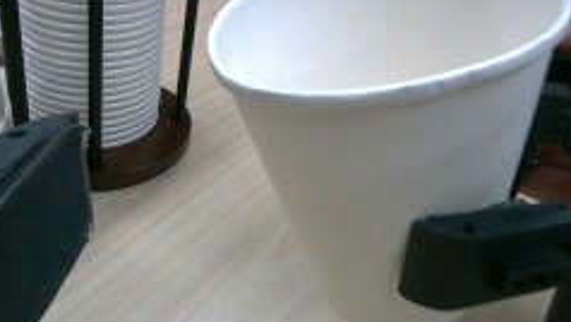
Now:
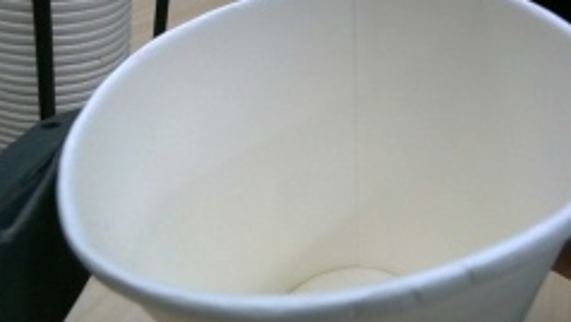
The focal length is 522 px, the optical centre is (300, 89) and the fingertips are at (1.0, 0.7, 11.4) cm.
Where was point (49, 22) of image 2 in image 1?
[101, 13]
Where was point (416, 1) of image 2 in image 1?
out of view
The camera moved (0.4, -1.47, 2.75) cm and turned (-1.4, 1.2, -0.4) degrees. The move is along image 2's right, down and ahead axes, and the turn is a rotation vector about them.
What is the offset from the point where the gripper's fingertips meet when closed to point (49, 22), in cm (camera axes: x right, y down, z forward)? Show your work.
Match in image 1: (101, 13)
Lens distortion: small
With the camera's turn undone = (101, 13) rotated by (1.4, -1.2, 0.4) degrees = (88, -2)
Shift in x = 88 - 49 = 39 px
Pixels from centre = 88 - 300 = -212 px
Depth = (focal length * move right - pixels from centre * move ahead) / shift = (522 * 0.4 - (-212) * 2.75) / 39 = (208.8 - (-583)) / 39 = 791.8 / 39 = 20.3 cm
Right of the camera = (x - centre x) * depth / focal length = (49 - 300) * 20.3 / 522 = -9.8 cm
Down from the camera = (y - centre y) * depth / focal length = (22 - 89) * 20.3 / 522 = -2.6 cm
From the fingertips = (right, down, depth) - fingertips = (-9.8, -2.6, 20.3) - (1.0, 0.7, 11.4) = (-10.8, -3.3, 8.9) cm
Between the fingers? no
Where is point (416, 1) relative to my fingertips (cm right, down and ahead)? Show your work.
Match in image 1: out of view, so can't triangulate
Estimated depth ≈ 9.1 cm
Right of the camera = (x - centre x) * depth / focal length = (416 - 300) * 9.1 / 522 = 2.0 cm
Down from the camera = (y - centre y) * depth / focal length = (1 - 89) * 9.1 / 522 = -1.5 cm
From the fingertips = (right, down, depth) - fingertips = (2.0, -1.5, 9.1) - (1.0, 0.7, 11.4) = (1.0, -2.2, -2.3) cm
Between the fingers? no
